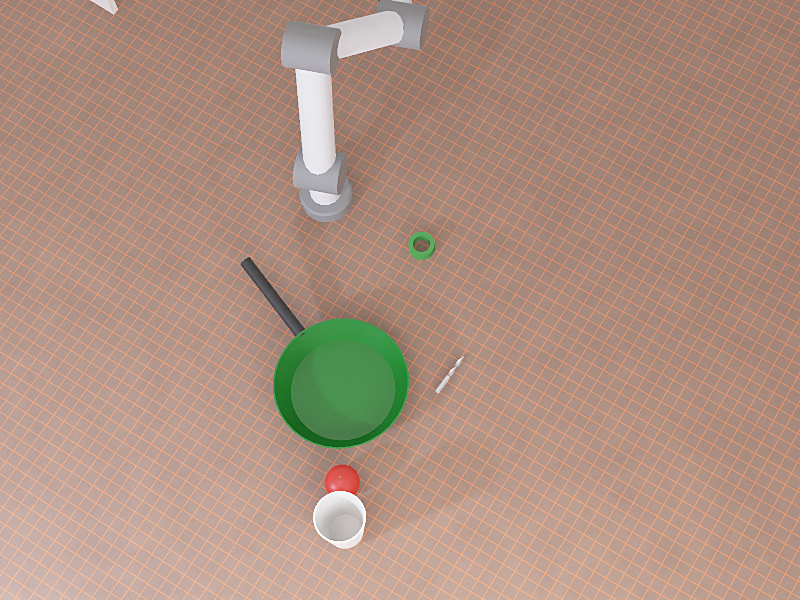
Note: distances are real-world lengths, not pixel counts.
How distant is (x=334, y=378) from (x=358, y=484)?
0.210 m

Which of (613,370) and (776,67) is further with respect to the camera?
(776,67)

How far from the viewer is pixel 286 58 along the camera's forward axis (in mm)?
2467

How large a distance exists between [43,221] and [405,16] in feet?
2.645

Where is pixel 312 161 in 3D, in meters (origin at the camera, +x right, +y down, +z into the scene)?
(-0.153, -0.242, 2.682)

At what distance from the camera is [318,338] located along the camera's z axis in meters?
2.738

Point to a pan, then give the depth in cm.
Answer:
[335, 377], 272.5 cm

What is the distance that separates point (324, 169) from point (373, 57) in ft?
1.187

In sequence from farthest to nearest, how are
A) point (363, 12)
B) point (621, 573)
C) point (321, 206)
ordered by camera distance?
point (363, 12), point (321, 206), point (621, 573)

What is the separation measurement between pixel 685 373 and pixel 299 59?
871 millimetres

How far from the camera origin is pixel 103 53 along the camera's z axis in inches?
118.05

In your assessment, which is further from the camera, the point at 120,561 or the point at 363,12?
the point at 363,12

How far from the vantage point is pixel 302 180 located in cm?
272.0

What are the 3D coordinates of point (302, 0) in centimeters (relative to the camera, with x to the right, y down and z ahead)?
(-19.2, -58.9, 301.4)

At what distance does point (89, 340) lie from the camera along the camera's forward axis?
9.133ft

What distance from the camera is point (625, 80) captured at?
2907 mm

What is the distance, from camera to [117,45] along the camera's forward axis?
118.23 inches

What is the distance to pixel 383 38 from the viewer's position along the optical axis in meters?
2.566
